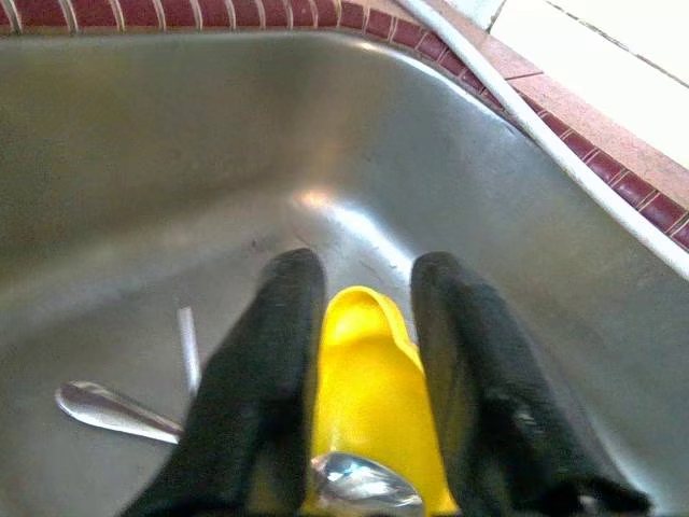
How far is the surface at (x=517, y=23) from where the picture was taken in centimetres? 31.6 cm
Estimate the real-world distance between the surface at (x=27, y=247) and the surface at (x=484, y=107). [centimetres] 27.0 cm
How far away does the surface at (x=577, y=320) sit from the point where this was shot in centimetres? 26.1 cm
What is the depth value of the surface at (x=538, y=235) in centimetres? 26.0 cm
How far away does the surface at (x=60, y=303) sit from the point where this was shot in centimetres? 24.4 cm
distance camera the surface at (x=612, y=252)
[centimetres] 23.3 cm
